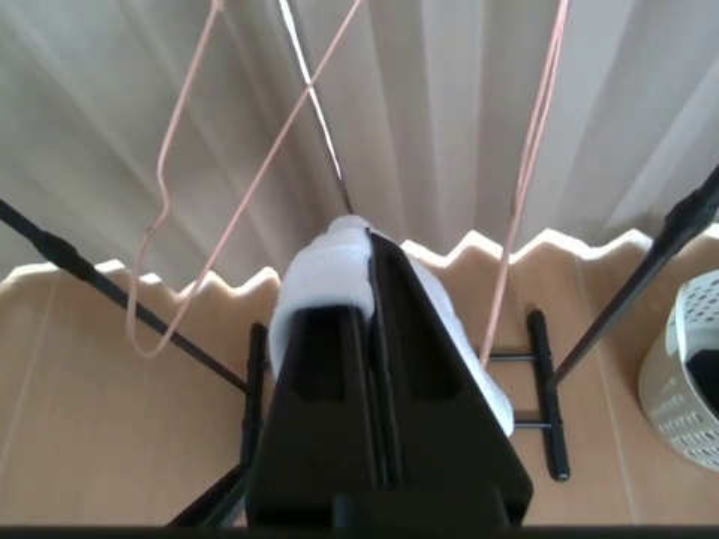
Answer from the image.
> how far away is point [21, 391] from the camera in this shot
Use mm. A rough figure will do. Number only.
1465
> Tell me if point [72, 75] is beyond 1000 mm from the camera. True or false?
false
> Could you figure out which of point [86, 56] and point [89, 514] is farther away?
point [89, 514]
